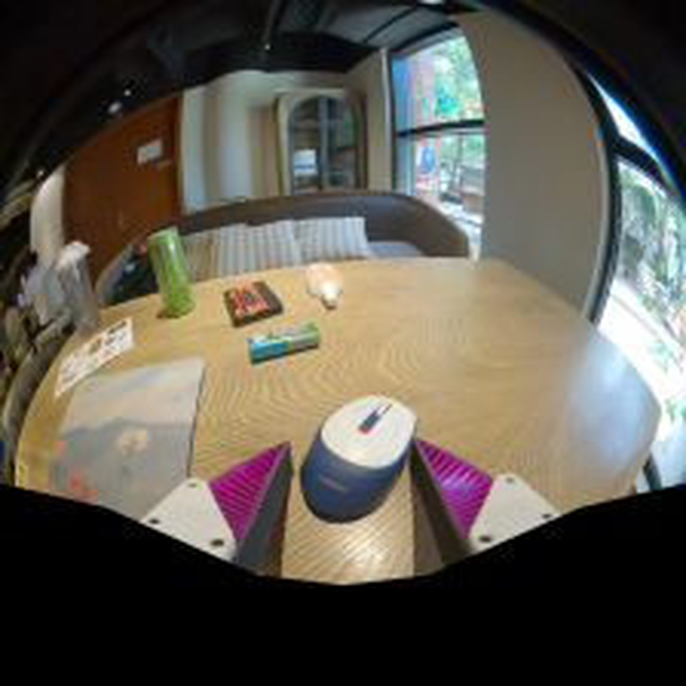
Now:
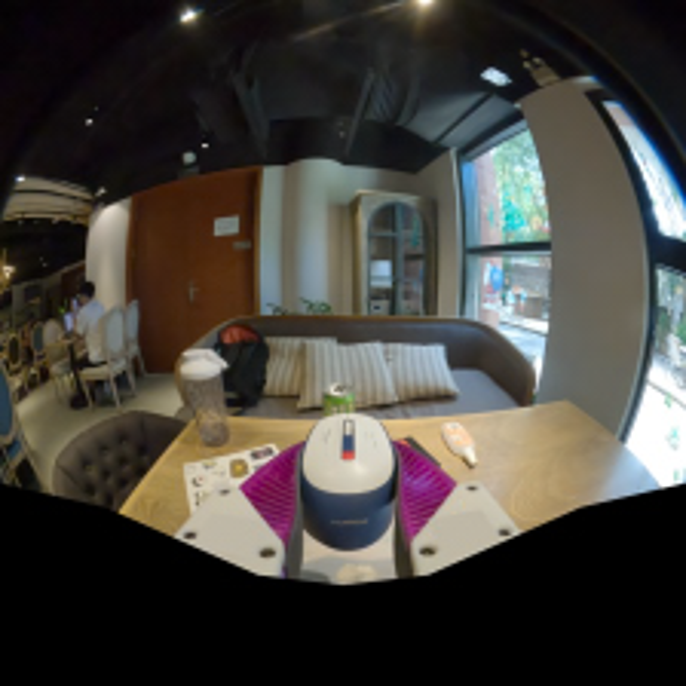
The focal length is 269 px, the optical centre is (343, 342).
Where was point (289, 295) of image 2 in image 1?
[213, 199]
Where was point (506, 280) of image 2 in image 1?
[439, 159]
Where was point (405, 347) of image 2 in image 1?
[318, 222]
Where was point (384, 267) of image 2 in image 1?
[308, 156]
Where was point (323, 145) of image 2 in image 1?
[240, 60]
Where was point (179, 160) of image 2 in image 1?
[105, 113]
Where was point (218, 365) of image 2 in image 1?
[79, 252]
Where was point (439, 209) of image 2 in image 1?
[368, 100]
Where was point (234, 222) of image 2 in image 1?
[156, 145]
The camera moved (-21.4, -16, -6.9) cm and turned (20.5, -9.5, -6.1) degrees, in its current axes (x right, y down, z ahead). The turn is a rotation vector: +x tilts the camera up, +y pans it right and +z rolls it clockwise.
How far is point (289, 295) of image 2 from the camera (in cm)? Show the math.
Same point in image 1: (213, 199)
Lens distortion: too large to triangulate
Estimated depth ≈ 297.6 cm
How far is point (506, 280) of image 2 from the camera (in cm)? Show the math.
Same point in image 1: (439, 159)
Lens distortion: too large to triangulate
Estimated depth ≈ 181.8 cm
